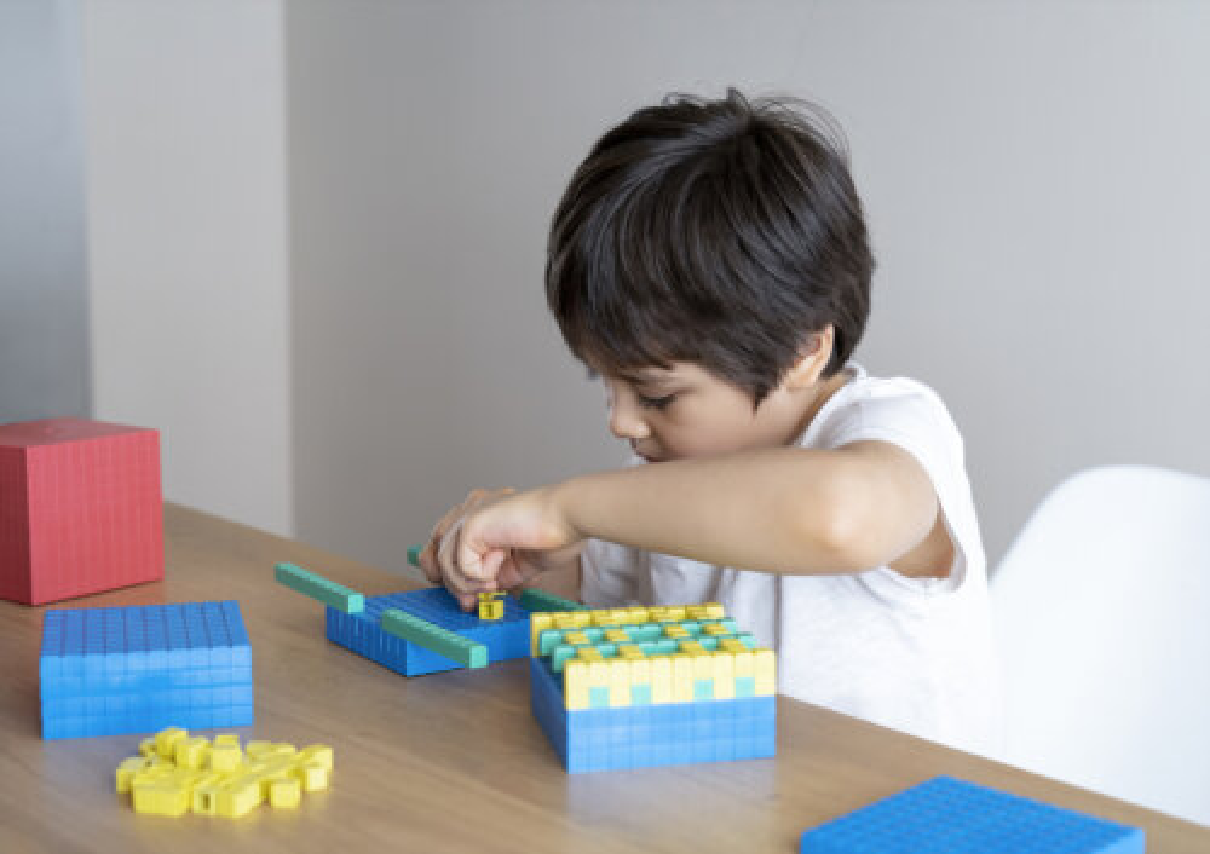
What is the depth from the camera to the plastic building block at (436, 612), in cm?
90.4
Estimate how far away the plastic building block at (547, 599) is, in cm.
94.4
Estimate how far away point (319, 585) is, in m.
0.922
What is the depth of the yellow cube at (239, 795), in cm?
65.6
